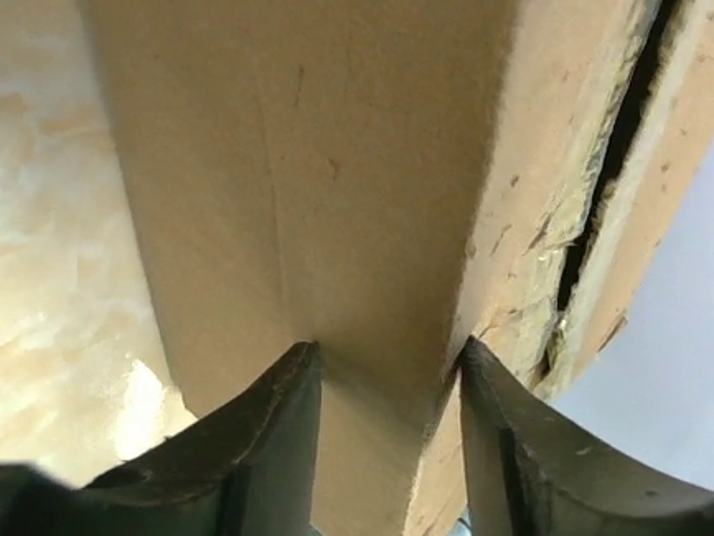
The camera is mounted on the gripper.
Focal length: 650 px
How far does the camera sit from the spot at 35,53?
14.4 centimeters

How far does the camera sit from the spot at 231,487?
7.1 centimeters

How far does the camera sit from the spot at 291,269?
14.1 centimeters

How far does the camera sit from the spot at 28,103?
14.9 centimeters

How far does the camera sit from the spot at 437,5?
8.4 centimeters

